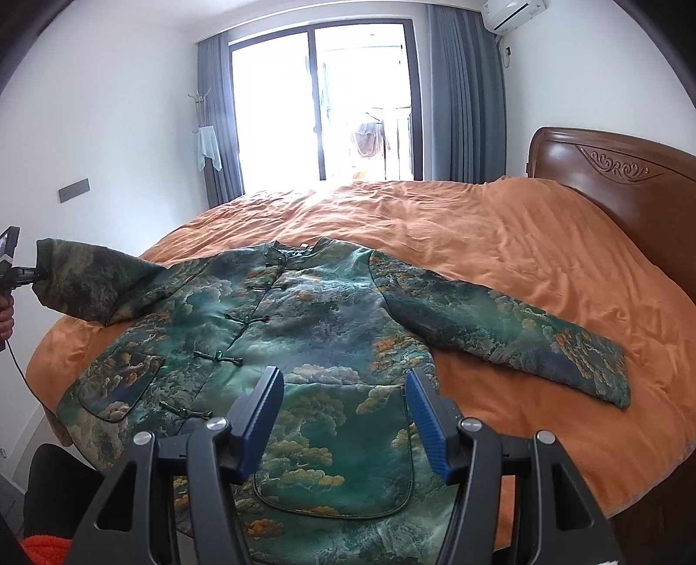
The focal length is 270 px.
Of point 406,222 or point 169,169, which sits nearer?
point 406,222

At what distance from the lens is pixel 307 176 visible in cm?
262.1

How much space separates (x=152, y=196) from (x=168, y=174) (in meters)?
0.283

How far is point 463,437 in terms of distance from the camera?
0.229ft

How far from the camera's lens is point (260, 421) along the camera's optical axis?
0.082 metres

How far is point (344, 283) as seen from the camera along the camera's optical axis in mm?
455

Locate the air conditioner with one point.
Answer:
(513, 13)

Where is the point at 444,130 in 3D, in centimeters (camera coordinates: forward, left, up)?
(191.0, -87.2, 150.4)

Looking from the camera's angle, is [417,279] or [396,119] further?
[396,119]

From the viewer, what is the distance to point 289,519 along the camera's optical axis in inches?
6.27

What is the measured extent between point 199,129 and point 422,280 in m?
2.550

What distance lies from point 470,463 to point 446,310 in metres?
0.348

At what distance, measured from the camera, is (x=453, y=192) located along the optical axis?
1.241 m

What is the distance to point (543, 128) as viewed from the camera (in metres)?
1.147

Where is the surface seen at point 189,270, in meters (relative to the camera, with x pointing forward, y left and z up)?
(0.534, 0.357, 0.066)

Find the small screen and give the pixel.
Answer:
(10, 243)

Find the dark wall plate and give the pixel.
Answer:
[73, 190]

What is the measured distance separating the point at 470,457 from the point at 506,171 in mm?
2765

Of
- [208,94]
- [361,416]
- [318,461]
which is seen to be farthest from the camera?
[208,94]

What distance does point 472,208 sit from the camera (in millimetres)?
995
